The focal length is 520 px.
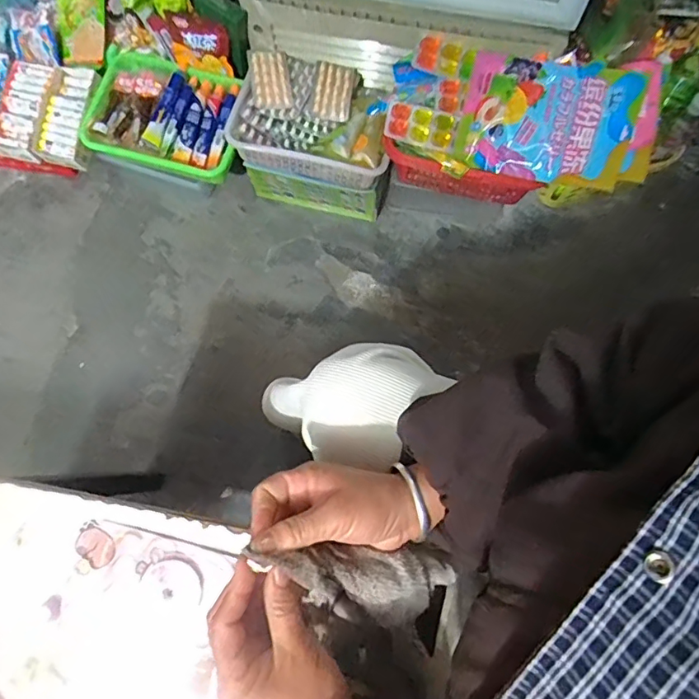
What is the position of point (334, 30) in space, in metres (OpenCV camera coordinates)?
(-0.024, -0.507, 0.829)

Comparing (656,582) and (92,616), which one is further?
(92,616)

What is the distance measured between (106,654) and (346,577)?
0.818 ft

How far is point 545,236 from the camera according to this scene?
982mm

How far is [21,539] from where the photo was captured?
1.526 ft

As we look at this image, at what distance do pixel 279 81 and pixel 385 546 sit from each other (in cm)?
77.3

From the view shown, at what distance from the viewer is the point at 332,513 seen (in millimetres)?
350

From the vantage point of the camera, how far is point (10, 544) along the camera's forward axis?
465mm

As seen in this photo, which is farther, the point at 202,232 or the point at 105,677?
the point at 202,232

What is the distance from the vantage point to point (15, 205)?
3.306 feet

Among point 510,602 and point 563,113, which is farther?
point 563,113

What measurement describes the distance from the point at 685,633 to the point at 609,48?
0.798 m

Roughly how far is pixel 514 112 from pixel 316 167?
0.319 metres

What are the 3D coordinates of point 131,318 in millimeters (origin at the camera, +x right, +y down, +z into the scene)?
(-402, -57, 959)

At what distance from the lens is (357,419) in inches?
17.03

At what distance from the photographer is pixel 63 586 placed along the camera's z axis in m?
0.453

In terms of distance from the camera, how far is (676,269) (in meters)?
1.082

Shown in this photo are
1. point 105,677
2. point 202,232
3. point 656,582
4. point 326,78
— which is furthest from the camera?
point 202,232

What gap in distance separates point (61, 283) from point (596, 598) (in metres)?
1.019

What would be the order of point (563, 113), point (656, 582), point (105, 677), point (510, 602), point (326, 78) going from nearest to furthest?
point (656, 582) < point (510, 602) < point (105, 677) < point (563, 113) < point (326, 78)

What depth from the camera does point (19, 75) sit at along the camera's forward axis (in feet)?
3.027

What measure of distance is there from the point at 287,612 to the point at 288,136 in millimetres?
752

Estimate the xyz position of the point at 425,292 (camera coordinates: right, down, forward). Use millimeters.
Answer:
(139, -105, 950)
